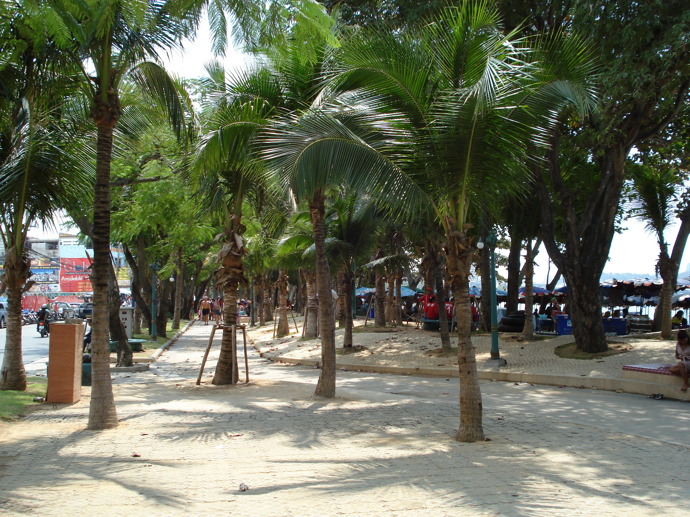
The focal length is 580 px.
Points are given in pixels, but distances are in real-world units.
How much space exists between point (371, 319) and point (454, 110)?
32545mm

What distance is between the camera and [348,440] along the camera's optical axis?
7.10 meters

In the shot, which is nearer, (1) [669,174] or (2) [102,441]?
(2) [102,441]

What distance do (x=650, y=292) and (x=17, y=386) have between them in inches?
1153

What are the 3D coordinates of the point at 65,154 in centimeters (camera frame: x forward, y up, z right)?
(984, 176, -475)

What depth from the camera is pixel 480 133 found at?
7.17 m

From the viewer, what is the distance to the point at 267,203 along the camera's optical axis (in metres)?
14.3

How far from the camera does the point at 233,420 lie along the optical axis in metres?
8.30

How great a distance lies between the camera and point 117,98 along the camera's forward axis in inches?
305

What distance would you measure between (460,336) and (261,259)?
24.1 meters

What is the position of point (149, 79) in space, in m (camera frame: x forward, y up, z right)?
(8.48, 2.62, -2.87)

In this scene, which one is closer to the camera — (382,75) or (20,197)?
(382,75)

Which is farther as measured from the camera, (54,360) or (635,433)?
(54,360)

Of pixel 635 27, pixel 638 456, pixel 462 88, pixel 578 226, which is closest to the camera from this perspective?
pixel 638 456

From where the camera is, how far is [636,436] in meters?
7.40

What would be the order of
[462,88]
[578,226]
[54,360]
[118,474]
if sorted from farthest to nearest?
1. [578,226]
2. [54,360]
3. [462,88]
4. [118,474]

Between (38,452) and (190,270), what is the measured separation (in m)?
39.0

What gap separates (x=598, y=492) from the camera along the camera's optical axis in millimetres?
5062

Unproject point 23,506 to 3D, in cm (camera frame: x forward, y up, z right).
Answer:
(443, -190, -246)

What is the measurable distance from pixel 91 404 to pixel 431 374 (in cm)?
986

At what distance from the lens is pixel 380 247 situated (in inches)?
1099

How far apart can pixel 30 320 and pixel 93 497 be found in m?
48.9

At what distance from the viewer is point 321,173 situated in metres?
8.04
